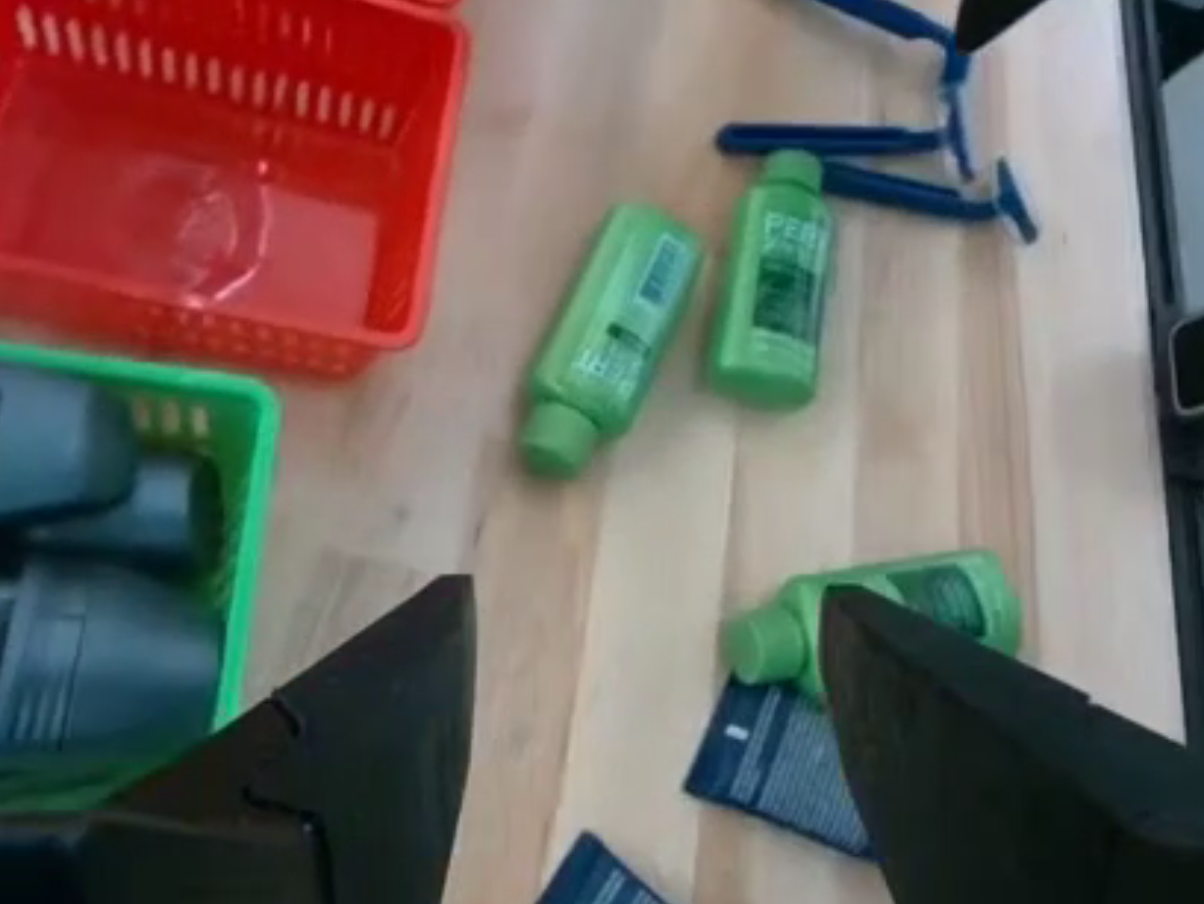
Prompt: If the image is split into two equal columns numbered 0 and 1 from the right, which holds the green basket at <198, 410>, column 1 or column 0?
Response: Column 1

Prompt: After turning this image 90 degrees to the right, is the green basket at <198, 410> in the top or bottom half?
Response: Top

